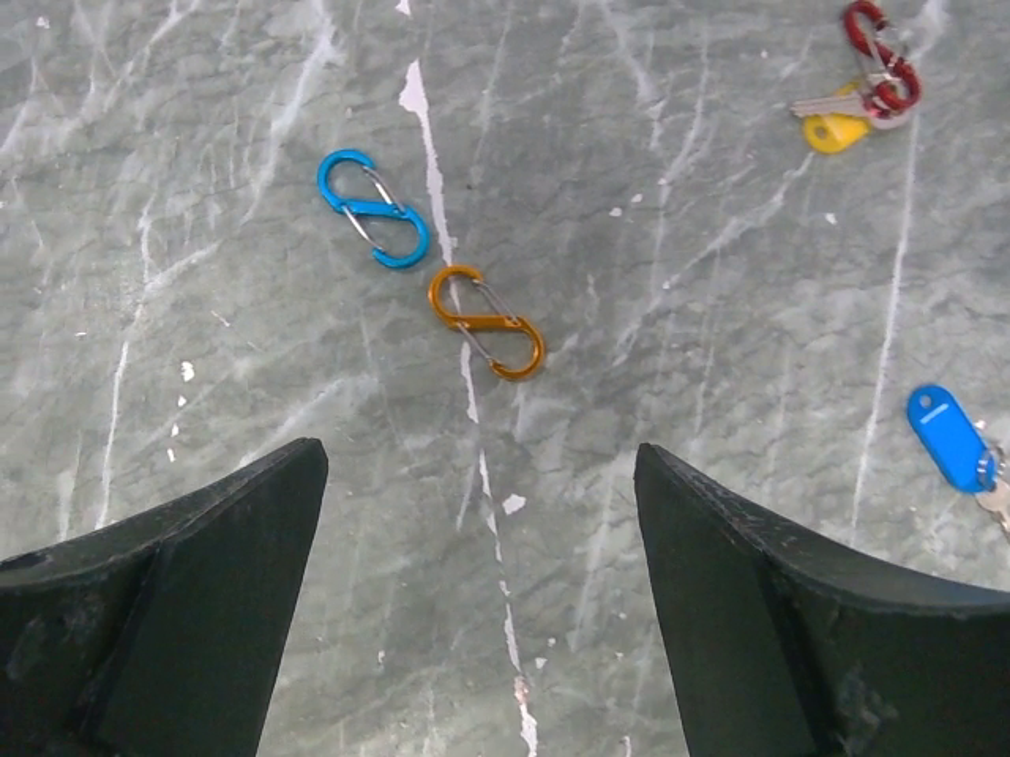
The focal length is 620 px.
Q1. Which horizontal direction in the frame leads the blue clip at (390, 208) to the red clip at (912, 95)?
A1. Right.

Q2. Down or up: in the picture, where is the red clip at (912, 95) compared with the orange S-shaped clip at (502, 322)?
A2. Up.

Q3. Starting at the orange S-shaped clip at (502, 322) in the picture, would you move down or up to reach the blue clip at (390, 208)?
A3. Up.

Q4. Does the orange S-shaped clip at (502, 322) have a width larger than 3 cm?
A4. No.

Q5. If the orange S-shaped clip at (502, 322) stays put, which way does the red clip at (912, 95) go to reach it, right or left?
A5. Left.

